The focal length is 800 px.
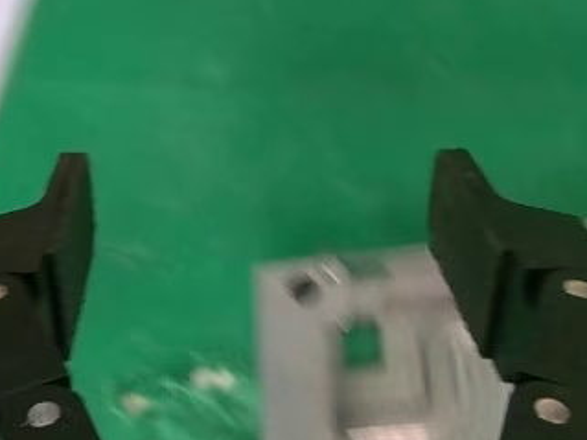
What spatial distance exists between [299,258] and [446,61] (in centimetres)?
8.3

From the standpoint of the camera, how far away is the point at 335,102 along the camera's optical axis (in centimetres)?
26.5

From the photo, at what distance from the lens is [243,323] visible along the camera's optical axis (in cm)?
23.8

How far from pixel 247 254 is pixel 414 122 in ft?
0.224

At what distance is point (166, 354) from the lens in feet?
0.780

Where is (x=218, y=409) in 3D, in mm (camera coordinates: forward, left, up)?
(229, 22, -53)

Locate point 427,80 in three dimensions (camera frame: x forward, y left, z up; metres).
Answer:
(0.265, -0.043, 0.046)

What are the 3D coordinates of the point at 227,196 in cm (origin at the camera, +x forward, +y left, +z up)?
(25.6, 2.2, 0.8)

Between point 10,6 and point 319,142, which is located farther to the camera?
point 10,6

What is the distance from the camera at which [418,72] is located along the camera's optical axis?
26.6 cm

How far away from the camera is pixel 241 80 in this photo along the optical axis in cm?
27.4

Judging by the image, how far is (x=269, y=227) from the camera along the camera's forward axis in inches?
9.83

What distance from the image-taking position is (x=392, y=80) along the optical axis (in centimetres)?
26.6

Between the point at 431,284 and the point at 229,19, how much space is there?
122mm

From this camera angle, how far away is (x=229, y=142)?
0.865 ft

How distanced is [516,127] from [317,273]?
0.253ft

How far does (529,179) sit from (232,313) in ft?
0.316

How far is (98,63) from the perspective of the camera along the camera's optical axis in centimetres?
28.4

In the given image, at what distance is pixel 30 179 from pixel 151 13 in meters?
0.077

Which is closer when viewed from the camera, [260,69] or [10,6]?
[260,69]
